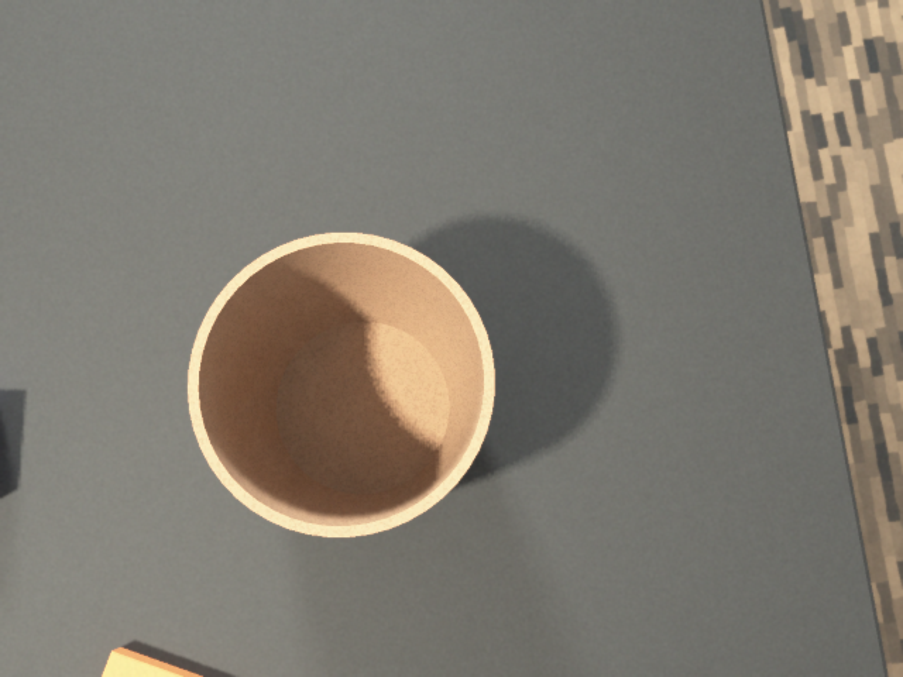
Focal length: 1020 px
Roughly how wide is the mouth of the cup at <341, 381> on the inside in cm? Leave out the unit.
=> 8
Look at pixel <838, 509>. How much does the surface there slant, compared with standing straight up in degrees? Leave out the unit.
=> 90
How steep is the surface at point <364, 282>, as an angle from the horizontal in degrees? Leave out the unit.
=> 83
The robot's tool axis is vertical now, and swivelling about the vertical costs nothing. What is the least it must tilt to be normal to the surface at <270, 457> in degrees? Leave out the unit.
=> 78
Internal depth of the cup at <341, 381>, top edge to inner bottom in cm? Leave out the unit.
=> 7
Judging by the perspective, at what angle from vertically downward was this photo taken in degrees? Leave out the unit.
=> 9
